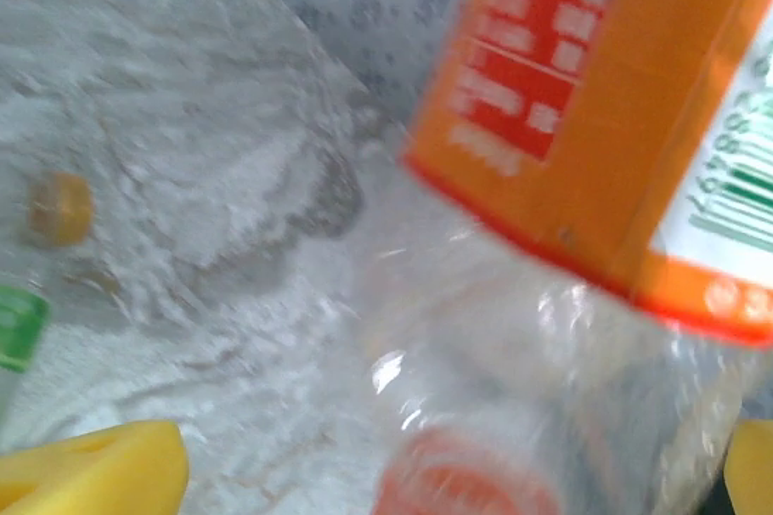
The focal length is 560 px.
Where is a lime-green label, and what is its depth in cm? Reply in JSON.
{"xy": [19, 313], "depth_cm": 23.3}
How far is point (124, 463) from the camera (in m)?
0.078
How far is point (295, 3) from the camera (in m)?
0.702
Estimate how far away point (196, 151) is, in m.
0.421
